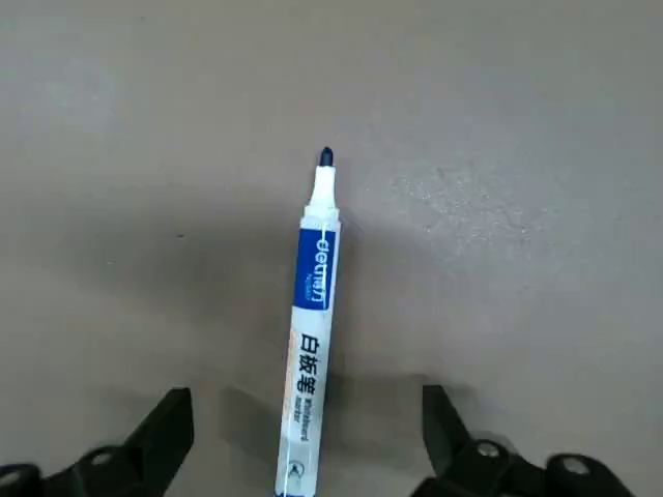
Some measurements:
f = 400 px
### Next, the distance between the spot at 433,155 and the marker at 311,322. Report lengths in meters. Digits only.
0.076

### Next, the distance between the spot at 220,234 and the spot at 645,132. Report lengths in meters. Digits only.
0.162

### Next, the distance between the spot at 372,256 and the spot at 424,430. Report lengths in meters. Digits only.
0.063

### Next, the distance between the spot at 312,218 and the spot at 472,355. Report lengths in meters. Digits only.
0.079

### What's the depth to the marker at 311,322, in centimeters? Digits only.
14.3

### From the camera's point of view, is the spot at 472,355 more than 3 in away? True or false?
True.

